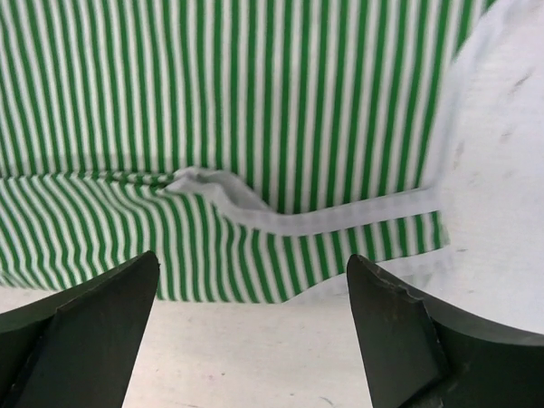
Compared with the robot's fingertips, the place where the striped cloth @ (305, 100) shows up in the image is higher.
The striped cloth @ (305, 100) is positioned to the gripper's right.
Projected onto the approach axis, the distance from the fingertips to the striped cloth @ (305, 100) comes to 9.7 cm.
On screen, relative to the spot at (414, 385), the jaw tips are higher.
